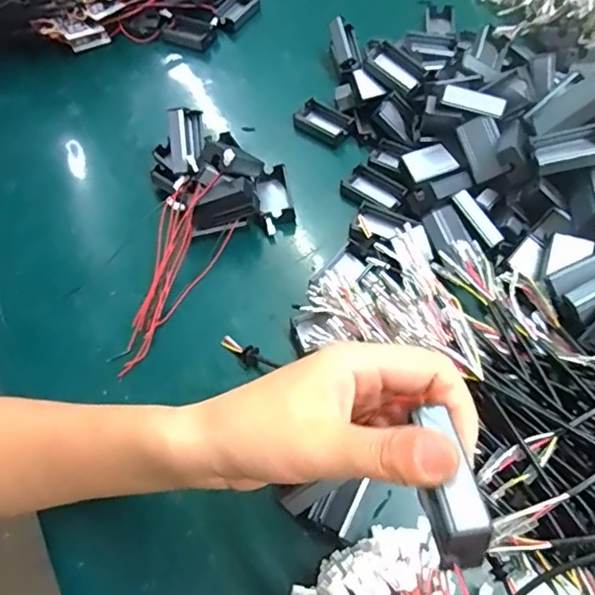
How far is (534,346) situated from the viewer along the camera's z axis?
0.37 meters

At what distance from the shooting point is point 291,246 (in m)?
0.45

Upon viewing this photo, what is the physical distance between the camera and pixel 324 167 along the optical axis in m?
0.50

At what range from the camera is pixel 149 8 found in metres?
0.59

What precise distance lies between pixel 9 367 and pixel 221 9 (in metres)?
0.44

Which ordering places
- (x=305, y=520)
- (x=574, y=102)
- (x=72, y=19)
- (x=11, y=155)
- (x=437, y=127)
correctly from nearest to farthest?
(x=305, y=520), (x=574, y=102), (x=437, y=127), (x=11, y=155), (x=72, y=19)

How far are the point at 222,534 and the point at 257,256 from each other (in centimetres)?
21.3

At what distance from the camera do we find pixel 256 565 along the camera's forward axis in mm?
329

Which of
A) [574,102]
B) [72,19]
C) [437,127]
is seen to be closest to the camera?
[574,102]

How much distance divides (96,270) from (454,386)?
1.011 feet

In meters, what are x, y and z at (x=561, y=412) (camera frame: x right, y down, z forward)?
(0.170, 0.074, 0.345)

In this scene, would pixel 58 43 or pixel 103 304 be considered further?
pixel 58 43

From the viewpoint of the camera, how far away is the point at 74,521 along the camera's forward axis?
334mm

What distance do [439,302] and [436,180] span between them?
11.9 cm

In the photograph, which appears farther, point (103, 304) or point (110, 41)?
point (110, 41)

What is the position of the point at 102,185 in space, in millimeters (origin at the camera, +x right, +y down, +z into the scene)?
(-175, -100, 481)

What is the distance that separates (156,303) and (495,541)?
0.909 ft

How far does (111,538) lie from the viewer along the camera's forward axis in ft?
1.10

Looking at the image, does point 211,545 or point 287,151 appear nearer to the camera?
point 211,545

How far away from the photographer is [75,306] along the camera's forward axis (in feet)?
1.34

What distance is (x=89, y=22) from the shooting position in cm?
56.3

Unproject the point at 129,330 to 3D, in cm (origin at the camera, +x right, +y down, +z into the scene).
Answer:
(-12.7, 2.5, 40.6)

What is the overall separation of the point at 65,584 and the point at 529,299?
13.99 inches
